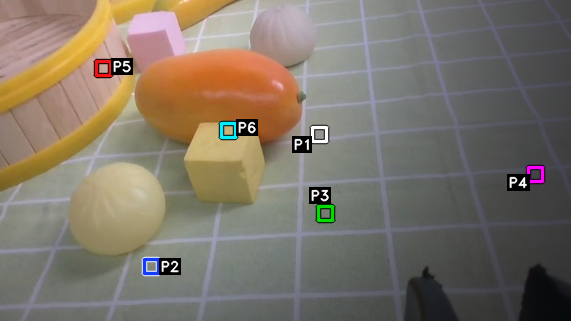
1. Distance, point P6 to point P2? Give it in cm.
Around 8.9 centimetres.
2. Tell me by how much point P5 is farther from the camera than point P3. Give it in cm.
Around 8.2 centimetres.
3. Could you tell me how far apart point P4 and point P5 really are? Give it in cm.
Around 28.7 centimetres.
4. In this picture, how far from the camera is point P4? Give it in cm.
Around 29.0 centimetres.
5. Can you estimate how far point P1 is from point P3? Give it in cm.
Around 7.0 centimetres.
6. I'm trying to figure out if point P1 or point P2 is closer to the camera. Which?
Point P2.
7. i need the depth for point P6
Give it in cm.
Around 31.2 centimetres.
